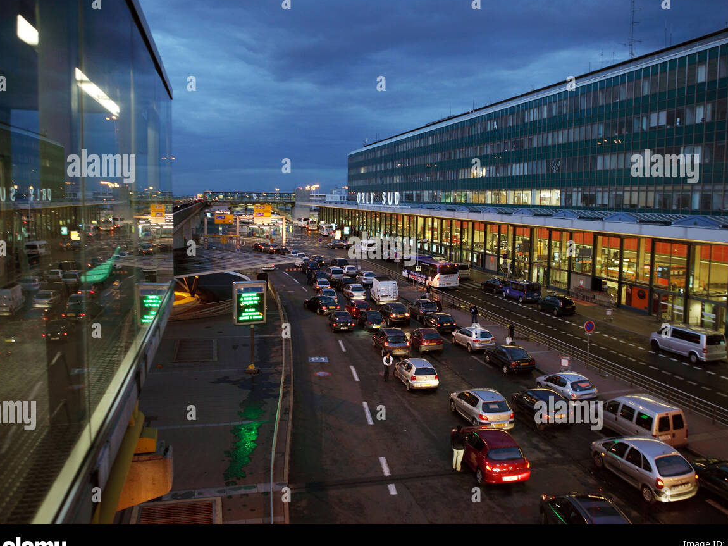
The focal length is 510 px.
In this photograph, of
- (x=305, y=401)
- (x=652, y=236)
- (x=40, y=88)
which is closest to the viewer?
(x=40, y=88)

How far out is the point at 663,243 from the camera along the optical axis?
120ft

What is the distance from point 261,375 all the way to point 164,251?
9349mm

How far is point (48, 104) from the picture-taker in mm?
4850

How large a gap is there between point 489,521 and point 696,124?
41101 millimetres

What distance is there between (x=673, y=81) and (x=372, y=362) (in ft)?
120

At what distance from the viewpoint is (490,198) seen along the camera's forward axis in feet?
241

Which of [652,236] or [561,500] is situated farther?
[652,236]

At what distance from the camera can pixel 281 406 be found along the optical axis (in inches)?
749

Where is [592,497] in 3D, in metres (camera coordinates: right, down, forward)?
(4.97, 4.87, 10.94)

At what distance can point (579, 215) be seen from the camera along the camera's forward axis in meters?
48.4

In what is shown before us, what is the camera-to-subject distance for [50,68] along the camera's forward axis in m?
4.83

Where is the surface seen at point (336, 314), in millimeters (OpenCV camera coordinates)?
(-1780, 2777, 34182)

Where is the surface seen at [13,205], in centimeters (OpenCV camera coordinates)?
(-305, -59, 460)

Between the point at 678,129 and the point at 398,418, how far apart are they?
1510 inches

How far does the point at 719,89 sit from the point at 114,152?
45041 mm

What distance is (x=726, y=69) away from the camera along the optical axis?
37814 millimetres

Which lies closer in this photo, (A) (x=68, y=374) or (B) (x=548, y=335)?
(A) (x=68, y=374)

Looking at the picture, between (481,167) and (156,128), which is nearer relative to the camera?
(156,128)

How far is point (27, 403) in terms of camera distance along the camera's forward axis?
4799 millimetres

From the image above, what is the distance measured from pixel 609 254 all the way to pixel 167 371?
35559 millimetres

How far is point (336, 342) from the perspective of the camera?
101 feet

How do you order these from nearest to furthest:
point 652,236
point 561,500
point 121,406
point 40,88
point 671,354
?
point 40,88
point 121,406
point 561,500
point 671,354
point 652,236
